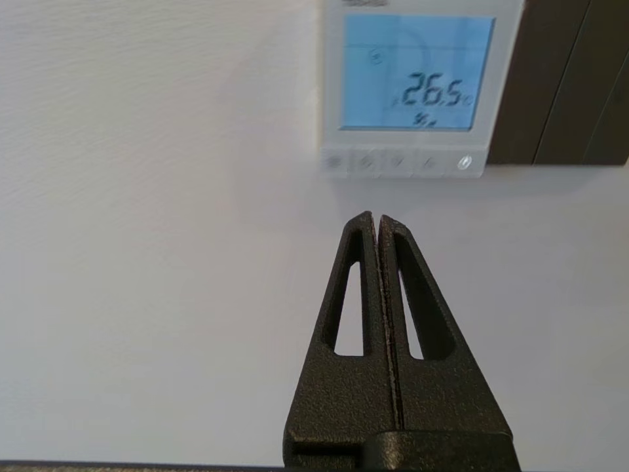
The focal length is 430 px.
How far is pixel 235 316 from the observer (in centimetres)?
28.6

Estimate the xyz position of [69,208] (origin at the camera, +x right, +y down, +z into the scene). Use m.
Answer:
(-0.129, -0.014, 0.233)

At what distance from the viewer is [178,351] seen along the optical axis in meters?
0.30

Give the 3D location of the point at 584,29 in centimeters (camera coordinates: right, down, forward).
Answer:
(11.9, -9.1, 18.0)

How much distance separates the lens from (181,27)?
0.19 metres

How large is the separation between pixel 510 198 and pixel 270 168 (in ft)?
0.45

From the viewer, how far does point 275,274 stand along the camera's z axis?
26.9 centimetres

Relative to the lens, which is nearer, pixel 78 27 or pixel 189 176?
pixel 78 27

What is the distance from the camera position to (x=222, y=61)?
0.653ft

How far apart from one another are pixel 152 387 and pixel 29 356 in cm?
8.0

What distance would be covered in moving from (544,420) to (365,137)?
1.079 feet

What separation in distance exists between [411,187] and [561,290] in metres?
0.14

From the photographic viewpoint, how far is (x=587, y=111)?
203 millimetres

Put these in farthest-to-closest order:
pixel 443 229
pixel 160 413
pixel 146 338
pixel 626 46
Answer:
pixel 160 413
pixel 146 338
pixel 443 229
pixel 626 46

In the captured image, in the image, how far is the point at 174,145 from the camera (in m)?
0.22

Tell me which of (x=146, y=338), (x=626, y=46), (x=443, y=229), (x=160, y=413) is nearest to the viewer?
(x=626, y=46)

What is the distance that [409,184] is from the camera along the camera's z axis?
23.5cm

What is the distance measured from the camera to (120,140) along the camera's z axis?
218mm

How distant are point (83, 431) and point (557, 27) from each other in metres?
0.40

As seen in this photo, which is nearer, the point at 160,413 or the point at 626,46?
the point at 626,46

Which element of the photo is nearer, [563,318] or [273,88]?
[273,88]

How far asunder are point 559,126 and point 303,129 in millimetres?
129

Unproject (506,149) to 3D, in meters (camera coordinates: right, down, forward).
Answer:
(0.100, -0.045, 0.214)
